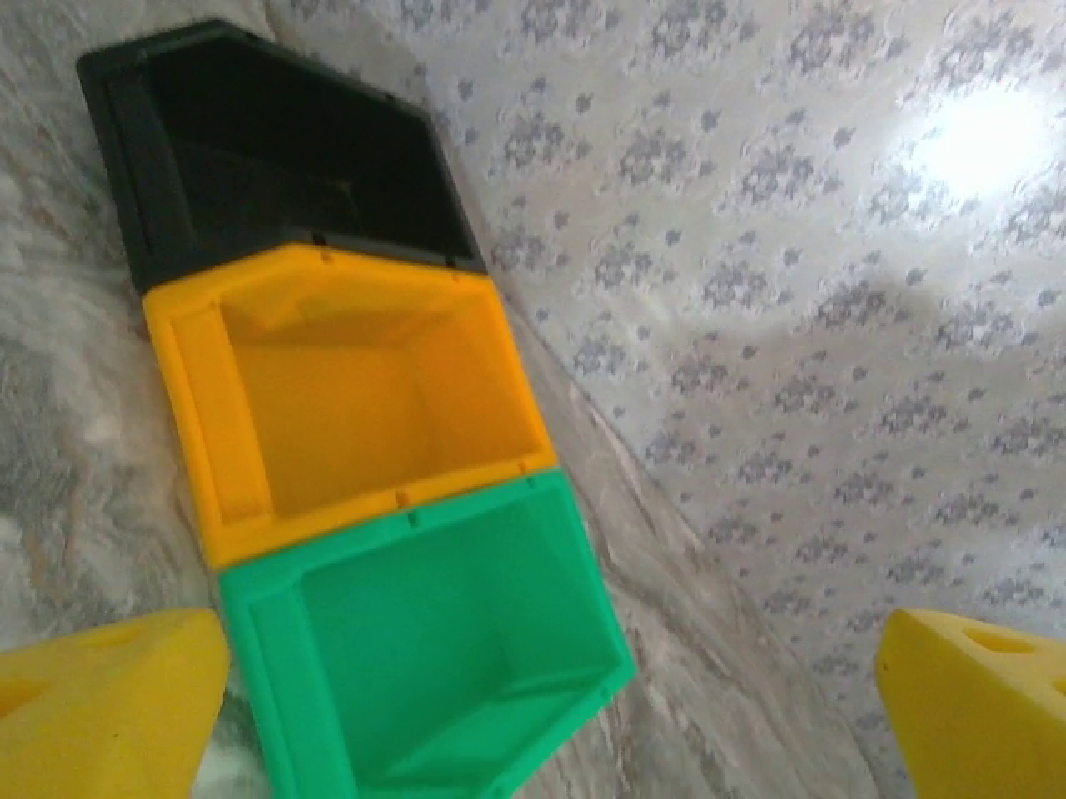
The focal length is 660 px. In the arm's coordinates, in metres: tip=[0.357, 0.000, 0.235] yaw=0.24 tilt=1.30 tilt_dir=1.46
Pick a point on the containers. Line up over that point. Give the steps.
Containers: at (358, 400)
Where the gripper would land: (7, 797)
Gap right in the image ≈ 0.083 m
Gap up in the image ≈ 0.207 m
Image right, in the arm's axes = (cos(yaw), sin(yaw)) = (cos(0.24), sin(0.24)) = (0.971, 0.238)
Image up, in the arm's axes = (-sin(yaw), cos(yaw)) = (-0.238, 0.971)
Move = gap right · image right + gap up · image up = 0.083 · (0.971, 0.238) + 0.207 · (-0.238, 0.971) = (0.031, 0.221) m
New position = tip + move = (0.357, 0.000) + (0.031, 0.221) = (0.388, 0.221) m
Distance to move = √(0.031² + 0.221²) = 0.223 m
Lined up before moving (within 0.02 m)? 0.223 ≥ 0.02, so no
